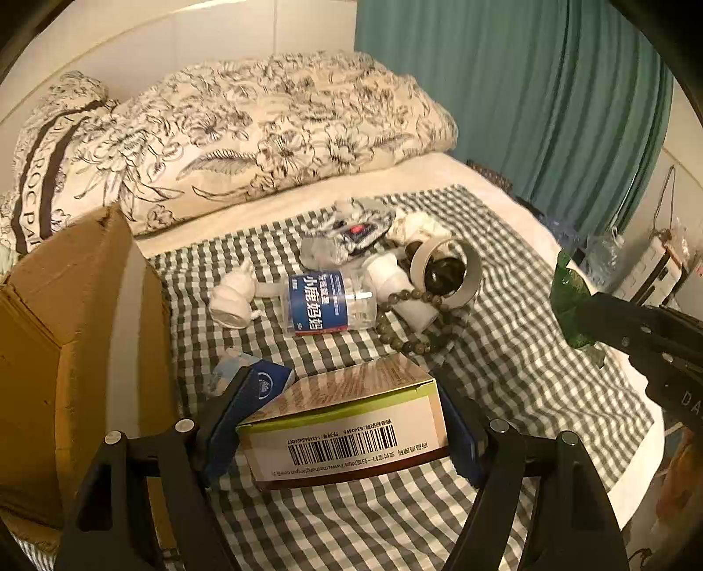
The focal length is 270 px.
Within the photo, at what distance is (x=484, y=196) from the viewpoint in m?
0.476

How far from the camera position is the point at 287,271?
1.102 feet

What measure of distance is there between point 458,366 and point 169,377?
0.905ft

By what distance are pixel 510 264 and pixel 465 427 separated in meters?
0.361

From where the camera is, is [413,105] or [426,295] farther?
[413,105]

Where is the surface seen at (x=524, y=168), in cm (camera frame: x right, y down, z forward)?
(145.3, -105.3, 158.6)

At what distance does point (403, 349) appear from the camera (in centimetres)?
27.1

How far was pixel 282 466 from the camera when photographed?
8.1 centimetres

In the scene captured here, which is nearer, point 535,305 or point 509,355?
point 509,355

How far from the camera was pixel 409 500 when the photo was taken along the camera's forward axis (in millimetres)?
175

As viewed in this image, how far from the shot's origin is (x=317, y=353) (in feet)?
0.866

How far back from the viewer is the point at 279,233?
382 mm

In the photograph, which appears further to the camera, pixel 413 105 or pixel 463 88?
pixel 463 88

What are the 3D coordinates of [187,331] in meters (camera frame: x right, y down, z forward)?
(-0.173, 0.034, 0.272)

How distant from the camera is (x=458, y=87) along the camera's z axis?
1056 mm

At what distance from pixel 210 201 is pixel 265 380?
32.5cm

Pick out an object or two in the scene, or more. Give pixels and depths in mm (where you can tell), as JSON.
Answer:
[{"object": "cardboard box", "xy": [66, 352]}, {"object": "medicine carton", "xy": [347, 422], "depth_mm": 82}]
